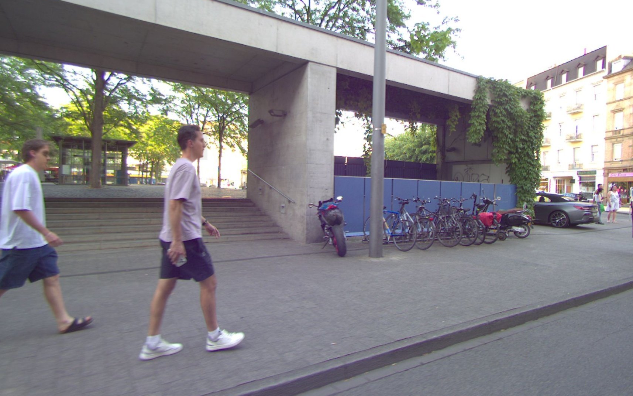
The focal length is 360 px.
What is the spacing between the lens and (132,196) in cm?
1001

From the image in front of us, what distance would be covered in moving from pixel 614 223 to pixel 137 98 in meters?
31.4

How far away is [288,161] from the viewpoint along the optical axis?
30.4 ft

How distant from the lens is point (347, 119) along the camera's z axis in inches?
992

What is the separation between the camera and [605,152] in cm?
4667

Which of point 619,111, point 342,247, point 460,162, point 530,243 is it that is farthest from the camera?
point 619,111

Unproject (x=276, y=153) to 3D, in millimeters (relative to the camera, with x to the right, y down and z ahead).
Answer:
(-1099, -1170, 9955)

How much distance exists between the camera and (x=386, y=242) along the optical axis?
860cm

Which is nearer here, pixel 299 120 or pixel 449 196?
pixel 299 120

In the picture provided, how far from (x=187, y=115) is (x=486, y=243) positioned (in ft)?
134

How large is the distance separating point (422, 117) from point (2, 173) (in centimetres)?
1514

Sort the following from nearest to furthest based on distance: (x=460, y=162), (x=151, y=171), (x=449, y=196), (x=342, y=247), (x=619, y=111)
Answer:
1. (x=151, y=171)
2. (x=342, y=247)
3. (x=449, y=196)
4. (x=460, y=162)
5. (x=619, y=111)

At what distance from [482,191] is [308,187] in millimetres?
7087

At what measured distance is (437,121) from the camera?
1647cm

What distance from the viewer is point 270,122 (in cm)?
1024

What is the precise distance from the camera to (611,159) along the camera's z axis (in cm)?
4586

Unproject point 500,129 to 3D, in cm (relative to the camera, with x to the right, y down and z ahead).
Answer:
(644, -231, 1260)

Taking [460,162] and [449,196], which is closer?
[449,196]

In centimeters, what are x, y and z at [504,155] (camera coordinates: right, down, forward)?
(743, -161, 1428)

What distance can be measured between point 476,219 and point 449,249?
1598 millimetres

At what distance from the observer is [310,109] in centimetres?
867

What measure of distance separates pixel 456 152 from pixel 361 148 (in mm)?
6659

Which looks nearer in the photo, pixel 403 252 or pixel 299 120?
pixel 403 252
